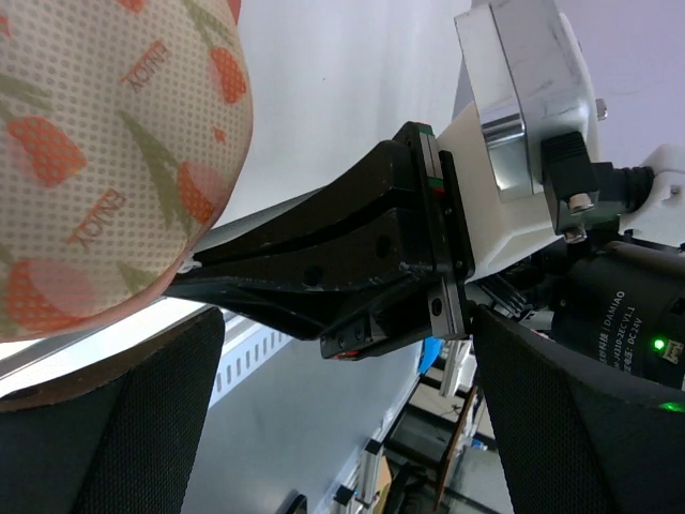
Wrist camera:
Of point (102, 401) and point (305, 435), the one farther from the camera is point (305, 435).
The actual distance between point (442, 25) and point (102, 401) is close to 23.8 inches.
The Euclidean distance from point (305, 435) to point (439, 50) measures 20.8 inches.
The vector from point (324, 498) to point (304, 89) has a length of 23.2 inches.
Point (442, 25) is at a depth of 21.7 inches.
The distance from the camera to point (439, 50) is 22.2 inches.
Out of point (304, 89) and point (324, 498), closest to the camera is point (304, 89).
